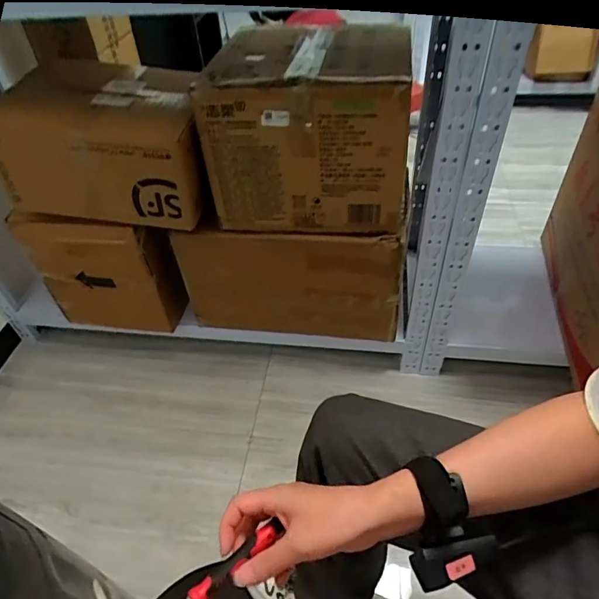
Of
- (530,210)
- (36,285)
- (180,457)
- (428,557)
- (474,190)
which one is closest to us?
(428,557)

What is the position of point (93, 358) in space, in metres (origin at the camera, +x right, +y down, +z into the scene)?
(-0.600, 0.171, 1.338)

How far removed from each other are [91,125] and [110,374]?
71.5cm

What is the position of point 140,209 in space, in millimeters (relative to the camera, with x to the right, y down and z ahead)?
(-317, -180, 916)

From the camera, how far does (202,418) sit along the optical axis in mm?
1151

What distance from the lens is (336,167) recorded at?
83.0 cm

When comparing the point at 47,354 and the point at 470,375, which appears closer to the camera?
the point at 470,375

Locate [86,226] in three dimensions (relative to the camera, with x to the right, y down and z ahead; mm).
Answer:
(-451, -156, 974)

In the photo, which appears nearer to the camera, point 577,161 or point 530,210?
point 577,161

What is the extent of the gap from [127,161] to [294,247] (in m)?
0.353

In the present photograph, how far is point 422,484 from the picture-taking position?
0.376 metres

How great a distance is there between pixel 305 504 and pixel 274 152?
0.625m

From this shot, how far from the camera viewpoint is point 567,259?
1118 mm

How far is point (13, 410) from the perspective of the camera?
123.1 cm

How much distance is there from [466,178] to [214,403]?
0.831 m

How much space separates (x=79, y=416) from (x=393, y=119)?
1.029 meters

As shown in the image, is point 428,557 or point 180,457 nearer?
point 428,557

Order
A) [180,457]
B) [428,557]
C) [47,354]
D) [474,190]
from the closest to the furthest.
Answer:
[428,557] < [474,190] < [180,457] < [47,354]

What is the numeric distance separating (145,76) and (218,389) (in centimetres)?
77.6

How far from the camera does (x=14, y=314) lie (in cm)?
130.9

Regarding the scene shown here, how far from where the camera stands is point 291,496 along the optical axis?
383 millimetres

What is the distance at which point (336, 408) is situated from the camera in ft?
2.009

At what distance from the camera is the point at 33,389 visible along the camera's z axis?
1283mm
